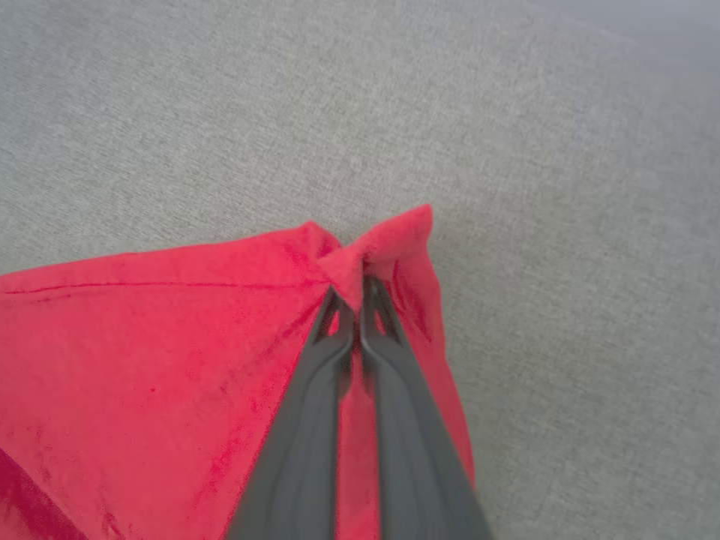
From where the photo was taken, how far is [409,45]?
21.5 centimetres

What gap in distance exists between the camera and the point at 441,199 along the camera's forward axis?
0.645 ft

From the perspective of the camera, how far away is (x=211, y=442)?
182 millimetres

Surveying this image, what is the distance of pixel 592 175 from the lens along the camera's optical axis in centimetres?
19.7

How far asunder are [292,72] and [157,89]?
0.271ft

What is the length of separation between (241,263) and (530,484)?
0.588 ft

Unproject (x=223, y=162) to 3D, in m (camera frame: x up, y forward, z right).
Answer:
(0.061, 0.205, -0.077)

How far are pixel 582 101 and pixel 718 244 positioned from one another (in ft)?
0.34

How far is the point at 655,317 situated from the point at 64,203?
1.084 ft

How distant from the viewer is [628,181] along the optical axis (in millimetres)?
197

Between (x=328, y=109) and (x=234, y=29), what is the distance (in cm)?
8.3

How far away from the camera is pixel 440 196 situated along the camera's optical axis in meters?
0.20

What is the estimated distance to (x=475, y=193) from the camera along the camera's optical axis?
7.75 inches

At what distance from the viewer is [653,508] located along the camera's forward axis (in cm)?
17.4

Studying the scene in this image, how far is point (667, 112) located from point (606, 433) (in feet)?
0.59

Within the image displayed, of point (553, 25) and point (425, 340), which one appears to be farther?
point (553, 25)

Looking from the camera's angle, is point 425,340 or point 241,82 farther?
point 241,82

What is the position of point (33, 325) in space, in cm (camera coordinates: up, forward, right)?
(-3.1, 19.3, -18.0)

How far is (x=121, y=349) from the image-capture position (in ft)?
0.62

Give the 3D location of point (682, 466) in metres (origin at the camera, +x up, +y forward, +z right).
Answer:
(-0.096, 0.175, 0.157)

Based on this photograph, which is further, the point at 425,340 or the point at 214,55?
the point at 214,55
